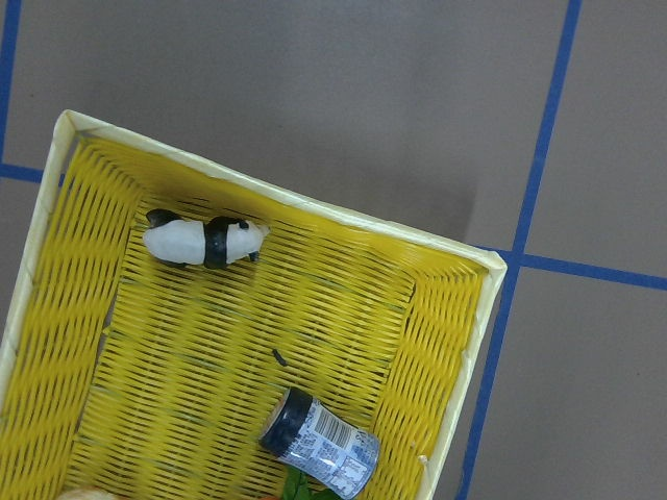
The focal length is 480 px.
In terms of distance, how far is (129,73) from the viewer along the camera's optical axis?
1.153 ft

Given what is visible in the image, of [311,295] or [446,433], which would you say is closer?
[446,433]

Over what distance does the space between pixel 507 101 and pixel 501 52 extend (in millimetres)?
37

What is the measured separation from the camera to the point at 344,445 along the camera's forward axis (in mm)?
338

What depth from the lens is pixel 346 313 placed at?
14.52 inches

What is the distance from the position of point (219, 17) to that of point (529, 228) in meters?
0.285

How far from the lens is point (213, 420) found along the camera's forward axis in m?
0.375

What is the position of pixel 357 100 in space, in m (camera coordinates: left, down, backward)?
(-0.018, -0.112, -0.363)

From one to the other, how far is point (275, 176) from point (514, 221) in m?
0.190

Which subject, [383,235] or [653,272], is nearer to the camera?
[383,235]

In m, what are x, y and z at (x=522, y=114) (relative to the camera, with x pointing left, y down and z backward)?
(-0.146, -0.104, -0.371)

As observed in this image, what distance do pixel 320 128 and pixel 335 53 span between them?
2.20 inches

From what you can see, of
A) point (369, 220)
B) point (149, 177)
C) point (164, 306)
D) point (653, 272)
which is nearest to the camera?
point (369, 220)

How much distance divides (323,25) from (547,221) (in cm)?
22.9

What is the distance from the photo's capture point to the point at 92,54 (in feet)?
1.143

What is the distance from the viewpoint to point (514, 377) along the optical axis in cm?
39.3

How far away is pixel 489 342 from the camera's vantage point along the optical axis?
389 mm

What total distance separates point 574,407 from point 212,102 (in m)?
0.380

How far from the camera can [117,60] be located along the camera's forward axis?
0.350 m

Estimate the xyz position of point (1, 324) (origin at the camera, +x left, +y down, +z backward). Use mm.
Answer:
(251, 58, -363)

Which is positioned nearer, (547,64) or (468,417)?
(547,64)

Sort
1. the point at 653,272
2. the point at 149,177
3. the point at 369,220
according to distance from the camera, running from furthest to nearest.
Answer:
the point at 653,272, the point at 149,177, the point at 369,220

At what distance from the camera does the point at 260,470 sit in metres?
0.384
